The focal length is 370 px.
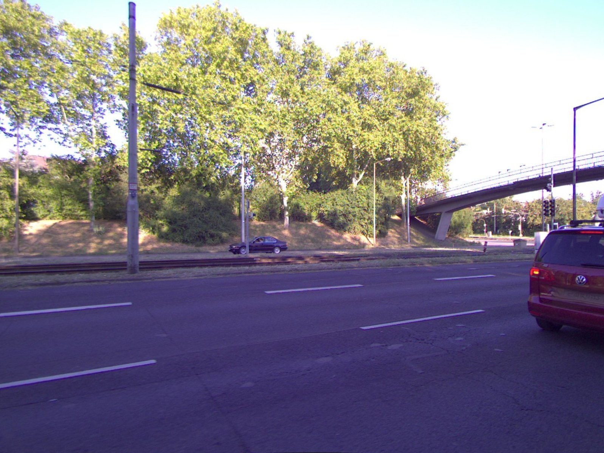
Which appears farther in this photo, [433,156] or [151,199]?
[433,156]

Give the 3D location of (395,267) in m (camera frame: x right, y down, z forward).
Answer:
(3.38, 1.40, 13.26)

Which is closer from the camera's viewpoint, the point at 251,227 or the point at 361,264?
the point at 361,264

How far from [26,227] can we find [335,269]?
103ft

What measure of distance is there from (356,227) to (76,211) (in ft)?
101

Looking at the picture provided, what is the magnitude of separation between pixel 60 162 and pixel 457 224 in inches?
2141

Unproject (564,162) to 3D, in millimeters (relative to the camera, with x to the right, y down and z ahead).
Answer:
(23033, -5395, 31659)

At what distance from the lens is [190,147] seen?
35944mm

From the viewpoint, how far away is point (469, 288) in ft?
29.4

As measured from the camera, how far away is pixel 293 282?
9.42 meters

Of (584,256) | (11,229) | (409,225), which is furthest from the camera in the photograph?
(409,225)

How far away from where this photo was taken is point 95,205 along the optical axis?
38.3 m

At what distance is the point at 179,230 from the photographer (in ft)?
119

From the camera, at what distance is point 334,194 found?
4720 cm

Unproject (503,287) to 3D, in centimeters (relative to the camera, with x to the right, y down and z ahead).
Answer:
(513, 148, 923)

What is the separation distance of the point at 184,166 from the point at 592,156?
39738 mm

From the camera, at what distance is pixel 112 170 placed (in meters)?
43.9

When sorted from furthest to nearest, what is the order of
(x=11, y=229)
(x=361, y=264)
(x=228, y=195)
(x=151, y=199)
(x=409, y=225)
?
(x=409, y=225)
(x=228, y=195)
(x=151, y=199)
(x=11, y=229)
(x=361, y=264)

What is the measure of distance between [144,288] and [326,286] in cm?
409

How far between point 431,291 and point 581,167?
3010 centimetres

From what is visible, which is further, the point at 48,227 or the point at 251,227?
the point at 251,227

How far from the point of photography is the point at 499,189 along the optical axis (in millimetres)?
40962

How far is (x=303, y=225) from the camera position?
149ft
